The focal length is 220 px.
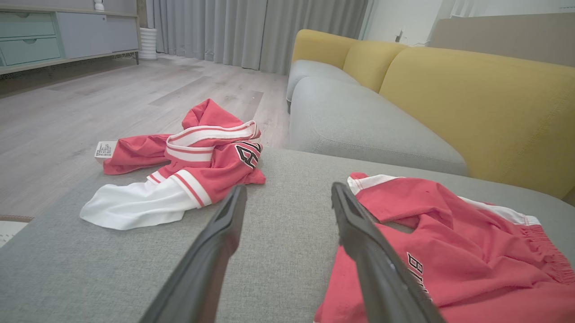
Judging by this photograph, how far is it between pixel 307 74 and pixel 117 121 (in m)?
1.293

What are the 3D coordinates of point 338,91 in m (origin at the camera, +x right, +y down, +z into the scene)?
(0.270, -0.419, 1.153)

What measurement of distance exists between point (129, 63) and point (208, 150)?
10.255 ft

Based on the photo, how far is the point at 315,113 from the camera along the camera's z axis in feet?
2.784

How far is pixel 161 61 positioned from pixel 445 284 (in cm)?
360.3

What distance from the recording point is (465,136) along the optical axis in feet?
2.625

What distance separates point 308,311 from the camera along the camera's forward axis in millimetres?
195

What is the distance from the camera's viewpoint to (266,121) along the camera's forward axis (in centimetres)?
166.0

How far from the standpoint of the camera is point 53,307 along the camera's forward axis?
0.166m

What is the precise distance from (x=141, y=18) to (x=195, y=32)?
0.805 metres

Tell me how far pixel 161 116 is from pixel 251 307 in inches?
59.98

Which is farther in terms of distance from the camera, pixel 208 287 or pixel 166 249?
pixel 166 249

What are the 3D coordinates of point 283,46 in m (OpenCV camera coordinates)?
(-0.055, -1.970, 3.448)

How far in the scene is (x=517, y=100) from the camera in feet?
2.101

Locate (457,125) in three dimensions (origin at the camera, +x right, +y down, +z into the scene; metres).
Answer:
(0.674, -0.181, 0.846)

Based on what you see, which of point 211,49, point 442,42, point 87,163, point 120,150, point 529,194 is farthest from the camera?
point 211,49

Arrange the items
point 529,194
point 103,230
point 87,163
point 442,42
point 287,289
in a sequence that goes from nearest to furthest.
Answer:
1. point 287,289
2. point 103,230
3. point 529,194
4. point 87,163
5. point 442,42

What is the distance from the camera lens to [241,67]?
355.8 cm

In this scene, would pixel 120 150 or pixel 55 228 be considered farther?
pixel 120 150

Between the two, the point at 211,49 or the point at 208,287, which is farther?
the point at 211,49

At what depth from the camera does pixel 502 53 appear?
1019mm

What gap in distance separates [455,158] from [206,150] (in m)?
0.809

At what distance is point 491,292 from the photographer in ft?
0.700
